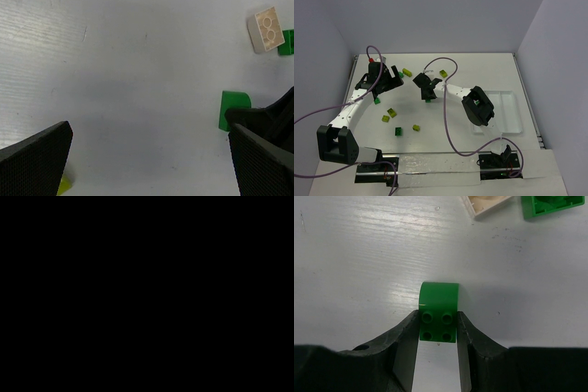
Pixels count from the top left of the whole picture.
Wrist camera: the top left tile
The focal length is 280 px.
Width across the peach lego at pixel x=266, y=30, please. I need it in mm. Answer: Approx. 37 mm.
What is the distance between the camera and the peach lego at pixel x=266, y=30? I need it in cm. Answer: Approx. 33.2 cm.
